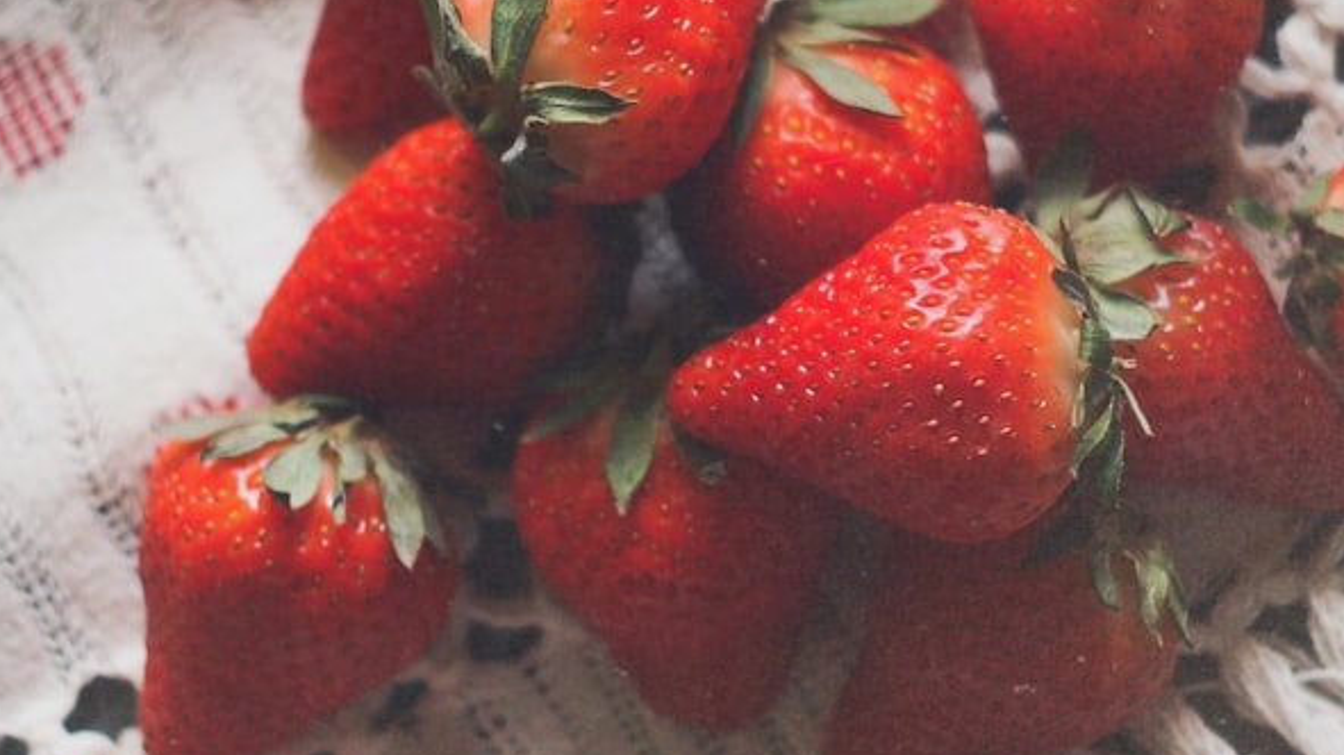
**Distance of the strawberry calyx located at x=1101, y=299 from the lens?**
29.4 centimeters

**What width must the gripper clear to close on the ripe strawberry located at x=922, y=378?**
3.2 centimeters

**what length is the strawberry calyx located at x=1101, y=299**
4.0 centimeters

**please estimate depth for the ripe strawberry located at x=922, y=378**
28.4 centimeters

